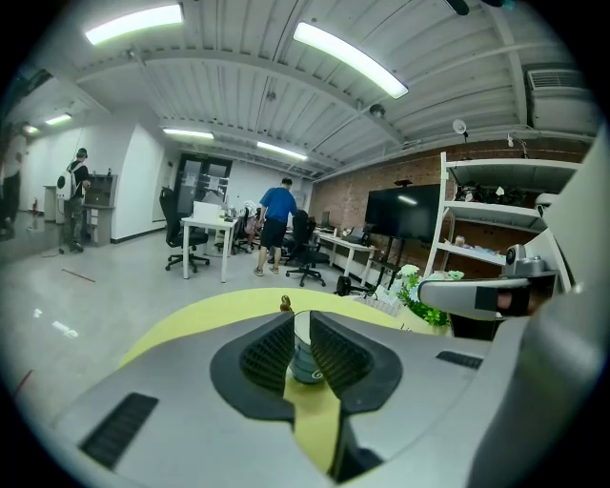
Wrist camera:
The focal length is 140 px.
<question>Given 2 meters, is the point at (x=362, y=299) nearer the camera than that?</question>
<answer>Yes.</answer>
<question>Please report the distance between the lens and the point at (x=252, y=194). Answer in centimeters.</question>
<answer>510.1 centimeters.</answer>
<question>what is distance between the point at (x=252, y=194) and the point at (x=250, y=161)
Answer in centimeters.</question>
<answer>121.6 centimeters.</answer>
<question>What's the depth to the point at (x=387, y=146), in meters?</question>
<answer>2.681 meters.</answer>
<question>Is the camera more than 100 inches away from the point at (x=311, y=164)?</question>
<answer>Yes.</answer>
